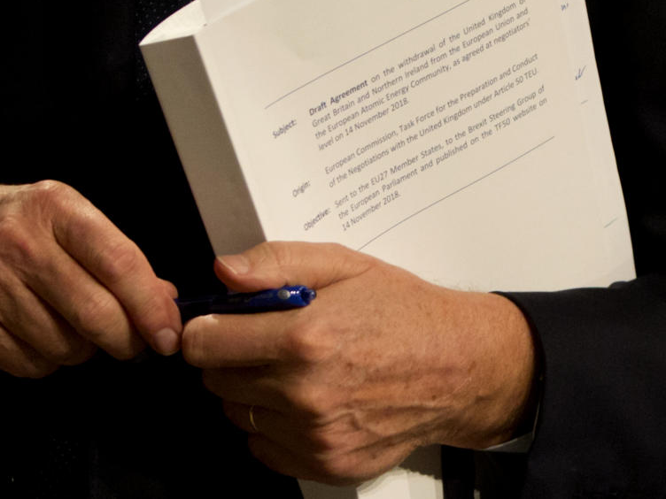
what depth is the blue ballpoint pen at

Estimated at 42.1 cm.

